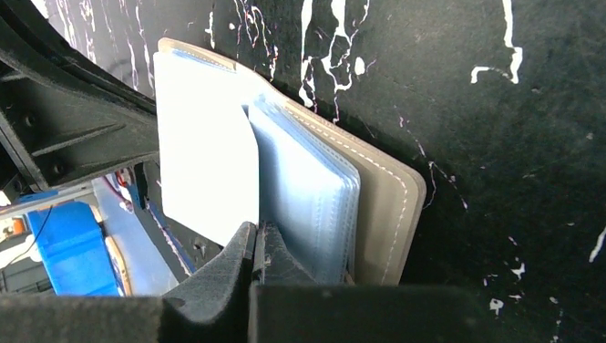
In camera coordinates, the point at <236, 152> has a depth of 0.15 metres.
The point at <68, 215> and the point at <344, 164> differ in depth, and the closer of them is the point at <344, 164>.
The distance between the lens and the point at <5, 233> is 1.19 metres.
From the lens, the point at <428, 276> is about 0.12 metres away.
The estimated depth of the point at <102, 206> from the camera is 0.71 metres.
From the viewpoint of this photo, the point at <188, 144> is 0.17 metres away.
Straight-line distance, the point at <102, 206> to the point at <236, 152>: 0.67 metres.
The 3D distance between the point at <344, 164> and the point at <5, 233> comes to 1.47 metres.
